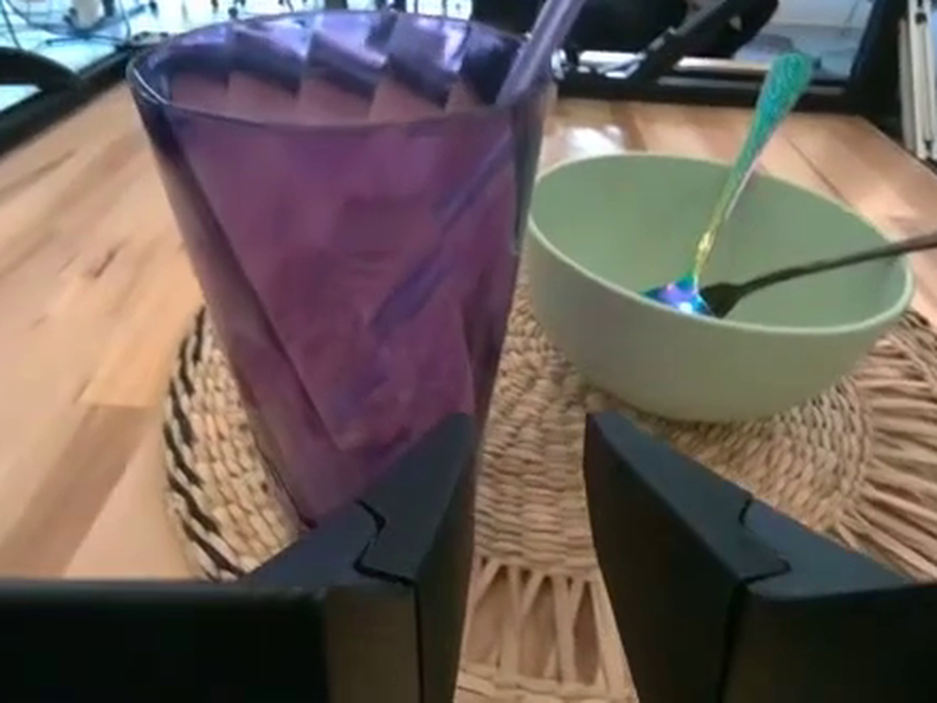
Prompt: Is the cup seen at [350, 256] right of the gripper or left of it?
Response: left

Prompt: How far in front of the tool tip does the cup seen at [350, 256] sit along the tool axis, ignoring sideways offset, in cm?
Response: 3.8 centimetres

